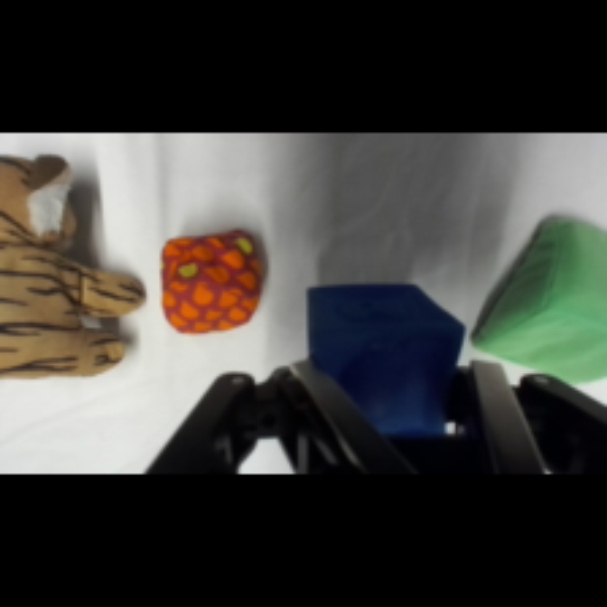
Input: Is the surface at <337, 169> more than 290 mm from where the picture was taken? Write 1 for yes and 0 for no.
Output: 0
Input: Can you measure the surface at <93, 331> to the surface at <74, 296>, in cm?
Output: Around 3 cm
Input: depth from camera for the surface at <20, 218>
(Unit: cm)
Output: Around 18 cm
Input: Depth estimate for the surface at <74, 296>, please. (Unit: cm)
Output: Around 20 cm
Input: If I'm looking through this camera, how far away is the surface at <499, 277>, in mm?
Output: Around 218 mm
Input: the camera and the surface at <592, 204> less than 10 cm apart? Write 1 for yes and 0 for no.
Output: 0
